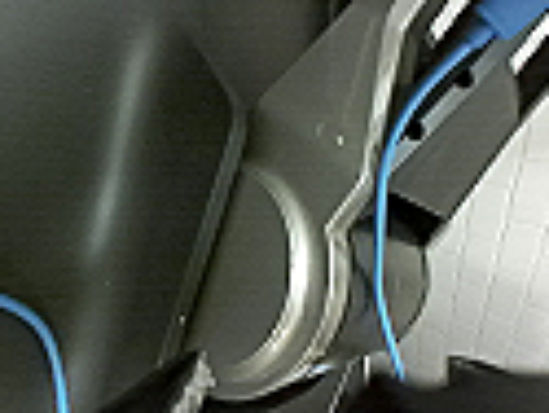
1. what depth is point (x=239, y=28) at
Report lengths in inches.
Roughly 10.8 inches.
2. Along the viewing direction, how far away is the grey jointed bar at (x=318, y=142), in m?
Close to 0.182 metres.
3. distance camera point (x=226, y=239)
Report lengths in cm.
It's about 18.9 centimetres away.
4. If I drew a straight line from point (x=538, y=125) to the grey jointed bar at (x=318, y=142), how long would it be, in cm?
Somewhere around 82.1 centimetres.
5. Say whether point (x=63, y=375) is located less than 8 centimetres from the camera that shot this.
No.
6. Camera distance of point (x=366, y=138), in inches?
It's roughly 6.9 inches from the lens.
